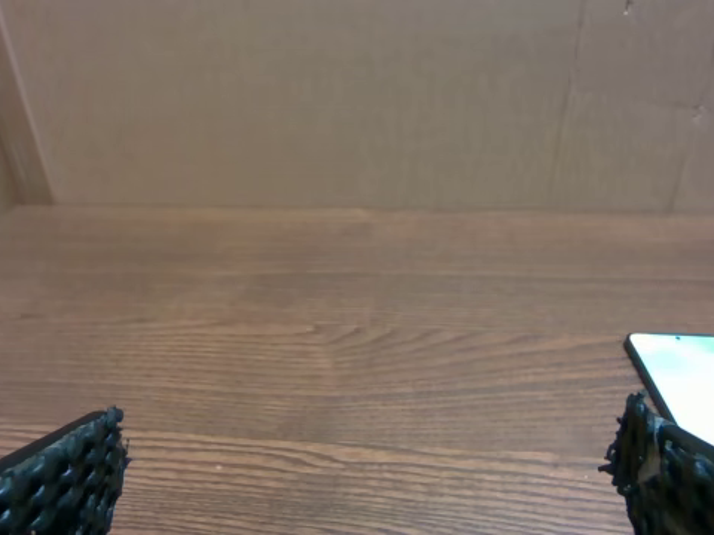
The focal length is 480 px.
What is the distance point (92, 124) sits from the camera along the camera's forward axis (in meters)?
0.617

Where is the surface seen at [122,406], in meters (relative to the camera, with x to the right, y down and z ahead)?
(-0.163, 0.097, 0.334)

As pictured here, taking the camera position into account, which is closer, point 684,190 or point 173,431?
point 173,431

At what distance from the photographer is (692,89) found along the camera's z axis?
1.727ft

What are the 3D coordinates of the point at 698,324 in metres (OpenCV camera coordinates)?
(0.280, 0.047, 0.394)

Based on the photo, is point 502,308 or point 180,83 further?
point 180,83

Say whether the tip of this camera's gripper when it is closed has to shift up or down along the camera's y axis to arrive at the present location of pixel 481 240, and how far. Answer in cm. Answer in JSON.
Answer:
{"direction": "up", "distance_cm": 6.4}

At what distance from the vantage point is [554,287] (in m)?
0.448

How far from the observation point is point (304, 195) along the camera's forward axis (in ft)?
2.068

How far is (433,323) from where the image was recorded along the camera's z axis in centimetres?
40.8

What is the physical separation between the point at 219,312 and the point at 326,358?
4.70 inches

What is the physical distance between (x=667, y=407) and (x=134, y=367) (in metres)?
0.376

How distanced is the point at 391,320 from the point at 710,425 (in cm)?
22.8

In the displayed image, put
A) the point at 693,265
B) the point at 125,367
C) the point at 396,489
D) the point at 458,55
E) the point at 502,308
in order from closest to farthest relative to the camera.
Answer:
1. the point at 396,489
2. the point at 125,367
3. the point at 502,308
4. the point at 693,265
5. the point at 458,55

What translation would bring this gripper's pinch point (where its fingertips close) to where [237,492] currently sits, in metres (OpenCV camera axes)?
(-0.067, 0.094, 0.178)

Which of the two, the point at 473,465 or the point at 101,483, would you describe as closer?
the point at 101,483

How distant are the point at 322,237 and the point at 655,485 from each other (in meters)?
0.492

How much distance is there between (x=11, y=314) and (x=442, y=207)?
47.9cm

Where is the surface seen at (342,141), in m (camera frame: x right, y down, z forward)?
(-0.017, -0.154, 0.593)

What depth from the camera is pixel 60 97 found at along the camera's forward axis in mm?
605

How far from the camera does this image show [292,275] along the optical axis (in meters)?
0.482

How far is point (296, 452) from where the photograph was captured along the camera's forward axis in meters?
0.296

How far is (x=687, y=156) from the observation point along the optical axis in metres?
0.559

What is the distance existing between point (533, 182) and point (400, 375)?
352 mm

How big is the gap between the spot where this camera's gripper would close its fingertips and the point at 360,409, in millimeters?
239

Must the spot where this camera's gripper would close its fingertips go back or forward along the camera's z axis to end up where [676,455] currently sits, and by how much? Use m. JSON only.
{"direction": "back", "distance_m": 0.018}

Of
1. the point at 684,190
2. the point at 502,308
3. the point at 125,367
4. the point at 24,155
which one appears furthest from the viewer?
the point at 24,155
